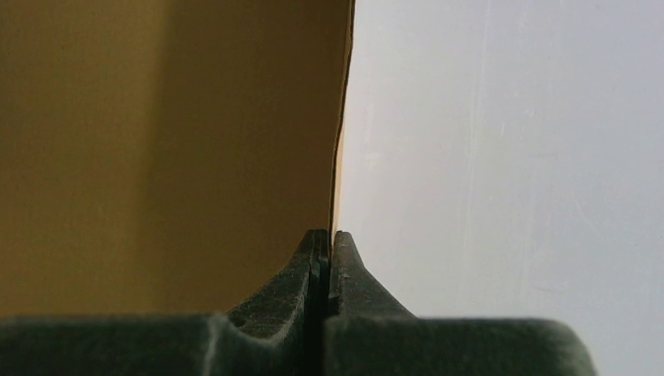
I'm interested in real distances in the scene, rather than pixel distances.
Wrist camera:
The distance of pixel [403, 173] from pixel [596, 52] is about 24.6 centimetres.
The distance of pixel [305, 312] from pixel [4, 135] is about 21.5 centimetres.
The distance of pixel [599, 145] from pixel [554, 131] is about 4.6 centimetres.
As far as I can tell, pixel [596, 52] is 44.6 centimetres from the camera.
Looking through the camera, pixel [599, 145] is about 43.4 centimetres away.
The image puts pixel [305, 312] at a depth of 7.9 centimetres.
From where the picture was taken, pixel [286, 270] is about 10.3 centimetres away.
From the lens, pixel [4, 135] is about 21.6 centimetres away.
